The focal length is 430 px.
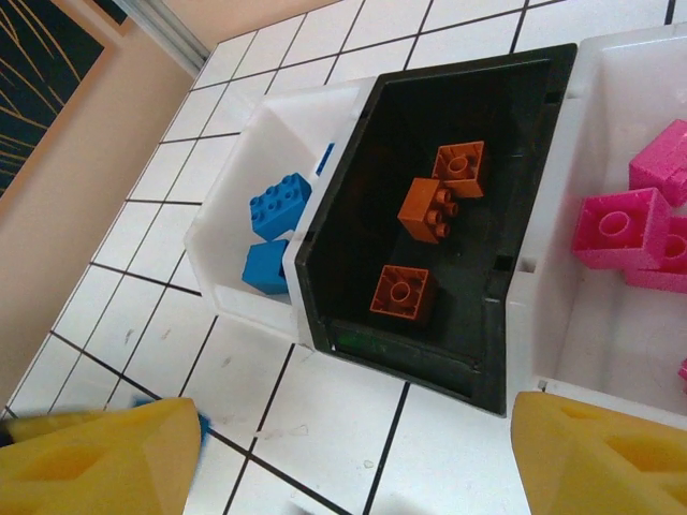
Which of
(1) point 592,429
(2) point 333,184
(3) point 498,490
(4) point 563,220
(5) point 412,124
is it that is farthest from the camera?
(5) point 412,124

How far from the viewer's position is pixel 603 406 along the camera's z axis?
6.47 inches

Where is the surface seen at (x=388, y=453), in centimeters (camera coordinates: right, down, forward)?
(2.6, 11.2, 24.7)

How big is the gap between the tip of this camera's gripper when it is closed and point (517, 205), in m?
0.133

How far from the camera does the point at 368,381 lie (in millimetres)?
275

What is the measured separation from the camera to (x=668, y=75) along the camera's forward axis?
0.632 feet

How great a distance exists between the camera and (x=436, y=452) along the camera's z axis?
9.20 inches

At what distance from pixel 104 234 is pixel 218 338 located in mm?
383

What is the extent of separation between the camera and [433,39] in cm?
39.5

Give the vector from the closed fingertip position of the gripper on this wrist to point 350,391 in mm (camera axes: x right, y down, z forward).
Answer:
(3, 51, 186)

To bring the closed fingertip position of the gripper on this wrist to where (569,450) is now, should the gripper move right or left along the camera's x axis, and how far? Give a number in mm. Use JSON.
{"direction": "right", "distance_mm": 35}

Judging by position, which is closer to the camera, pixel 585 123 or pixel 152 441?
pixel 152 441

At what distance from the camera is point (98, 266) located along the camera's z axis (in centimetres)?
55.9

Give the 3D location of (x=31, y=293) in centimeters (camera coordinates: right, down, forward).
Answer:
(-42.7, 4.3, 57.5)

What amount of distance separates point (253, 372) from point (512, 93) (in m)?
0.263

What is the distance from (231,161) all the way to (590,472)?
322mm

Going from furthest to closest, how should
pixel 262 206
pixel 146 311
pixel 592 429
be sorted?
pixel 146 311, pixel 262 206, pixel 592 429

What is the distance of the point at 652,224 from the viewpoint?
18.0cm

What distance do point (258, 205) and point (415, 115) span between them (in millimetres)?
135

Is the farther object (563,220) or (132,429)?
(563,220)

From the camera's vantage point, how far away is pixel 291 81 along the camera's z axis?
1.644 ft

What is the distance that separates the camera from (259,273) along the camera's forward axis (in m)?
0.329

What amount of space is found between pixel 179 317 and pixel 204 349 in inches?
2.34

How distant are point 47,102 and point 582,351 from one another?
696mm

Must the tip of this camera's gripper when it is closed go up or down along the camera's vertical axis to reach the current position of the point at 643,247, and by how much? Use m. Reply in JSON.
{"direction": "up", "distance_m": 0.041}

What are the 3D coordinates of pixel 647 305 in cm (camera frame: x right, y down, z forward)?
(15.1, 2.1, 20.8)

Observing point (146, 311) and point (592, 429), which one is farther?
point (146, 311)
